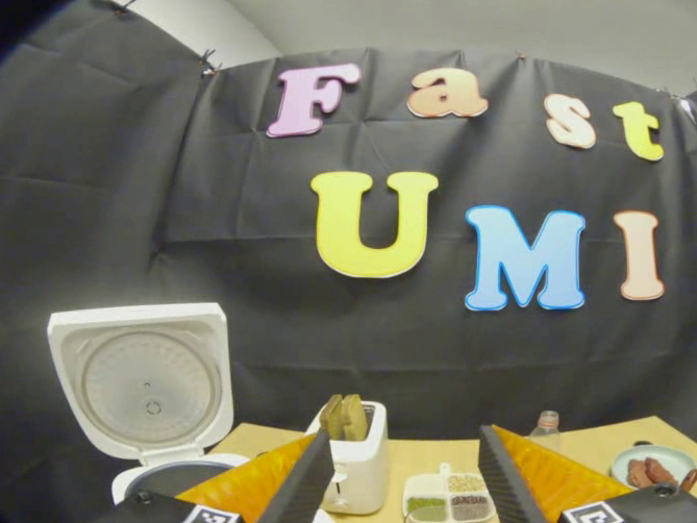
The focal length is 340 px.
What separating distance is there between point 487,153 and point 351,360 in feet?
2.653

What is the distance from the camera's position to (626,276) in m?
0.771

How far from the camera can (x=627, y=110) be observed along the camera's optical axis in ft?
2.600

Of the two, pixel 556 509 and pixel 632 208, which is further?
pixel 632 208

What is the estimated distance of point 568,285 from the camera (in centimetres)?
81.7

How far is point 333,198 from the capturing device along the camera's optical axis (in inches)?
37.48

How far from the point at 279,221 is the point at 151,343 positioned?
649mm

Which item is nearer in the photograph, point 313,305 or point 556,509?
point 556,509

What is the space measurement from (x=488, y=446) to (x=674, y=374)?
1.249 metres

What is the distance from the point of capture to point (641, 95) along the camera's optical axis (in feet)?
2.544

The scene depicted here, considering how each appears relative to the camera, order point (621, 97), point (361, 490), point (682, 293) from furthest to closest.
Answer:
point (621, 97), point (682, 293), point (361, 490)

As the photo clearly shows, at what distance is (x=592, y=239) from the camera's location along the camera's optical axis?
81.0 cm

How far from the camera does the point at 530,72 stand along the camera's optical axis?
88.7 centimetres

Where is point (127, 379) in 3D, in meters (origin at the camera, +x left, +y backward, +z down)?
(0.313, -0.357, 0.169)

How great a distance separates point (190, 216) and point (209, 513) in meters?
1.109

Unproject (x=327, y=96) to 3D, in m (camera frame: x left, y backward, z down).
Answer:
(0.092, -1.014, -0.642)

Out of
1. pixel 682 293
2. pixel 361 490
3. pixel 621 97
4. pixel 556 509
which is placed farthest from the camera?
pixel 621 97

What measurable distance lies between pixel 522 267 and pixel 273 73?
117.4 centimetres

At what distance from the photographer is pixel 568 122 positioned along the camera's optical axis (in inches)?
33.51

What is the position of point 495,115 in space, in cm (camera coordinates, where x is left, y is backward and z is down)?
(-44.5, -90.0, -54.9)

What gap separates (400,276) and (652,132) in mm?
1175

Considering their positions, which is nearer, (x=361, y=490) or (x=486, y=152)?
(x=361, y=490)

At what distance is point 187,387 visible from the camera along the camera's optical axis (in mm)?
422
